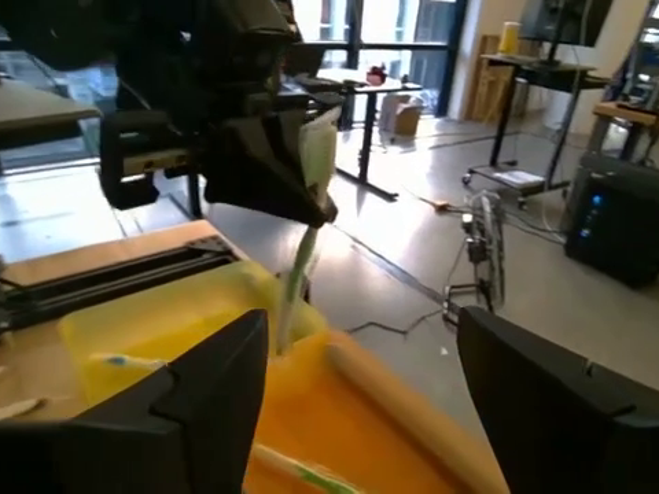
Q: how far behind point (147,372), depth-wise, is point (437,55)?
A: 4.76 m
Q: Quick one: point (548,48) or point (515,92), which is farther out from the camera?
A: point (515,92)
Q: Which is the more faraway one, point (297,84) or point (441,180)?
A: point (441,180)
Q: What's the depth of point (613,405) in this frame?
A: 0.06 m
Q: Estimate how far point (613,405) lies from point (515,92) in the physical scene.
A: 3.95 m
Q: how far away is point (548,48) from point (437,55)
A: 2.48 m
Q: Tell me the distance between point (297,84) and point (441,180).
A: 1.66 m
